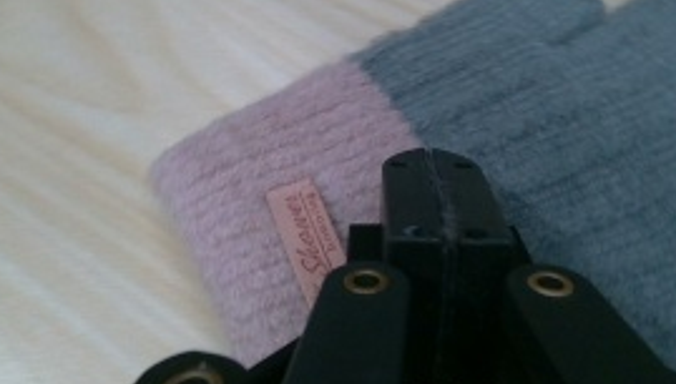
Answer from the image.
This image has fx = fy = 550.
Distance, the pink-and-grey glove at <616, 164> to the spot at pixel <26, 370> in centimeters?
~12.8 centimetres
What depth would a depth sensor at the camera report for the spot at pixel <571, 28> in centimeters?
~13.8 centimetres
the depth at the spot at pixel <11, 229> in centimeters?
~13.6 centimetres
